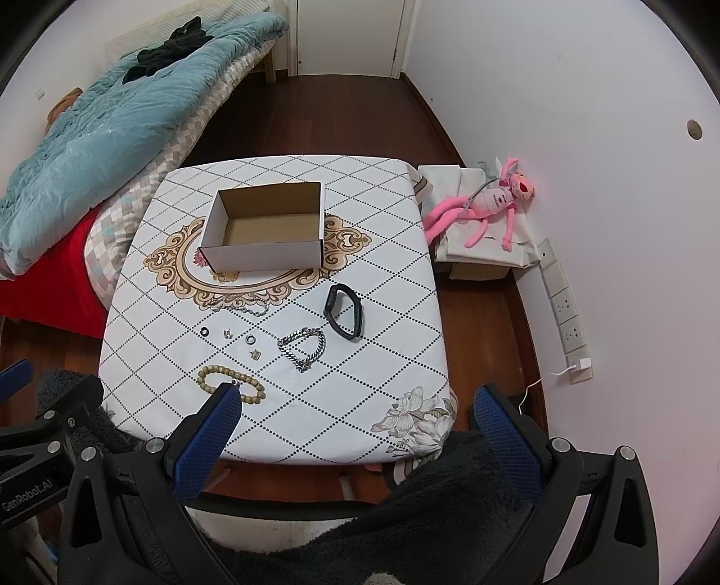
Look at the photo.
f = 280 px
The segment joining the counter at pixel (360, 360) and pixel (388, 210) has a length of 27.2 centimeters.
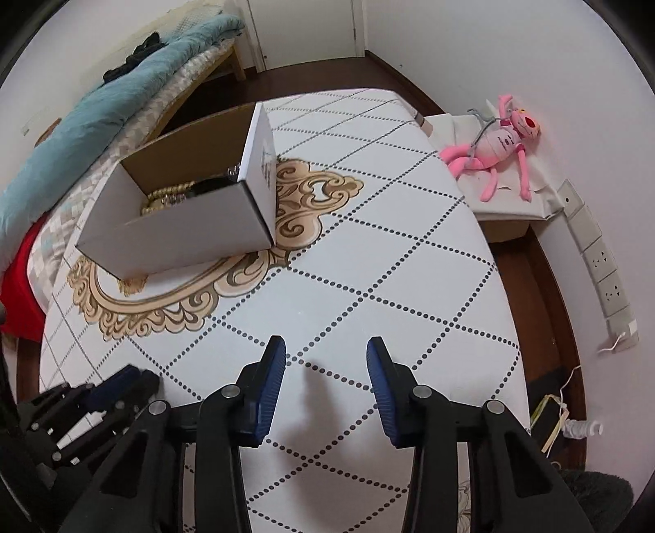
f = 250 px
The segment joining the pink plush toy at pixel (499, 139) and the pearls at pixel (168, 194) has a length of 73.5 centimeters.
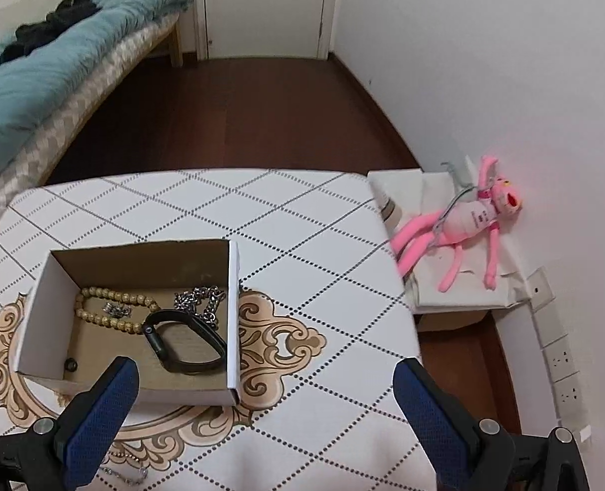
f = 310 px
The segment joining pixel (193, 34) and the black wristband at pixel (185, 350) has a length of 217.4 centimeters.
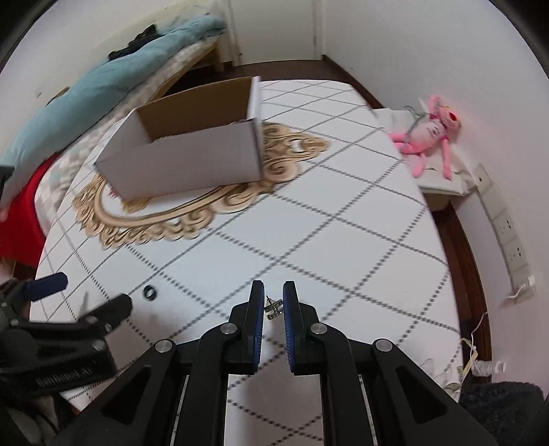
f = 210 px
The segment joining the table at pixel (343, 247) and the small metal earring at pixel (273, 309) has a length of 7.4 centimeters.
